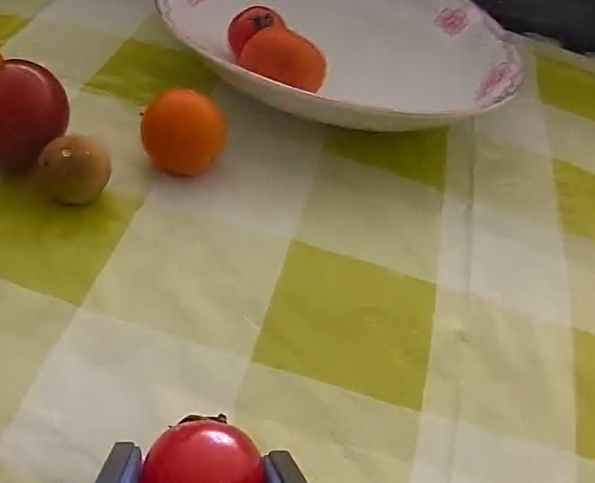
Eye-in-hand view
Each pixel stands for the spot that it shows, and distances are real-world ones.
The distance separating point x=581, y=465 and point x=359, y=207 is roughly 12.7 cm.
The distance separating point x=27, y=111 and point x=570, y=298 is roughly 21.4 cm.
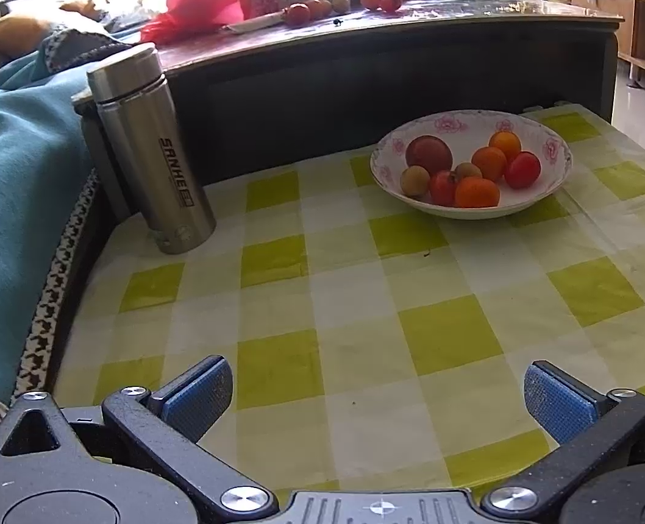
The distance separating point x=20, y=50 and point x=270, y=140 is roughly 109.9 cm.
The distance separating point x=568, y=144 and point x=480, y=201 is roughly 17.5 cm.
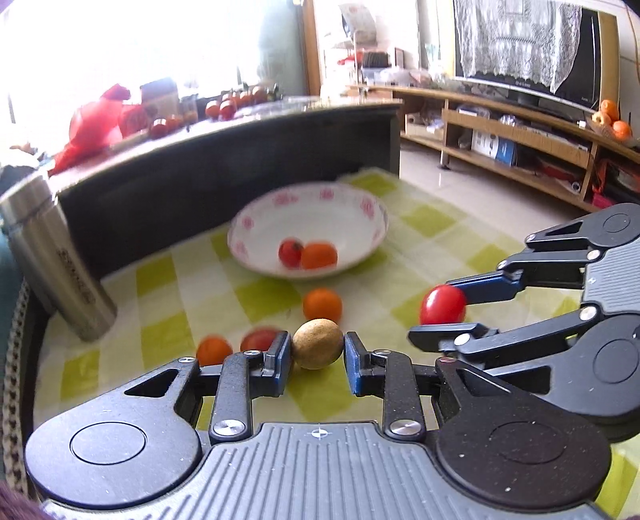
The distance separating point x=216, y=209 and point x=80, y=253 is roughly 19.6 cm.
The distance separating point x=563, y=346 and point x=318, y=296 is roughly 19.1 cm.
